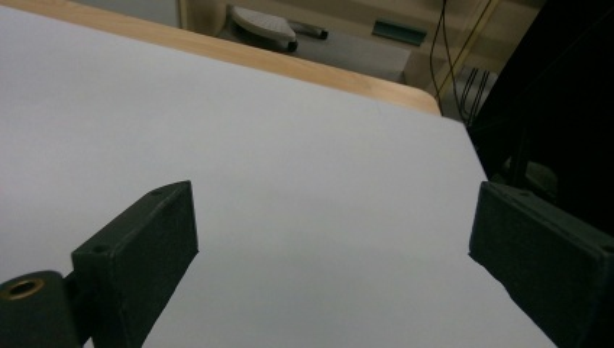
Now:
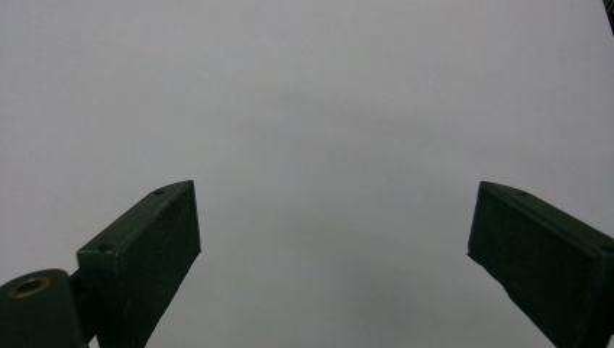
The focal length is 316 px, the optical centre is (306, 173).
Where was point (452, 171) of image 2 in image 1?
[381, 305]
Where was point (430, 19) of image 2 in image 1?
[347, 151]
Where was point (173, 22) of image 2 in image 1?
[100, 158]
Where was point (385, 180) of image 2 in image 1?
[323, 323]
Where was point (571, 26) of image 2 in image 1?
[452, 156]
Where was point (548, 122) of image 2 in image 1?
[450, 245]
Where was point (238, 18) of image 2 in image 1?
[171, 153]
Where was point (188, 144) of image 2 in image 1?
hidden
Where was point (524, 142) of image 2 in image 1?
[436, 267]
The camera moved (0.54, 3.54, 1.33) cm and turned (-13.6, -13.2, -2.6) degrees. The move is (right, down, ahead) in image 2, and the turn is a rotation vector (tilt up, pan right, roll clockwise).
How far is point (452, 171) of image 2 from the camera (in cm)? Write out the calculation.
Same point in image 1: (381, 305)
Lens distortion: small
With the camera's turn undone = (381, 305) rotated by (13.6, 13.2, 2.6) degrees = (451, 235)
Disparity in y = 235 - 171 = 64 px
Pixels from centre = 235 - 173 = 62 px
Depth = (focal length × move down - pixels from centre × move ahead) / disparity = (316 × 3.54 - 62 × 1.33) / 64 = (1118.64 - 82.46) / 64 = 1036.18 / 64 = 16.2 cm
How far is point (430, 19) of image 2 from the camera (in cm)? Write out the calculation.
Same point in image 1: (347, 151)
Lens distortion: small
With the camera's turn undone = (347, 151) rotated by (13.6, 13.2, 2.6) degrees = (432, 73)
Disparity in y = 73 - 19 = 54 px
Pixels from centre = 73 - 173 = -100 px
Depth = (focal length × move down - pixels from centre × move ahead) / disparity = (316 × 3.54 - (-100) × 1.33) / 54 = (1118.64 - (-133)) / 54 = 1251.64 / 54 = 23.2 cm
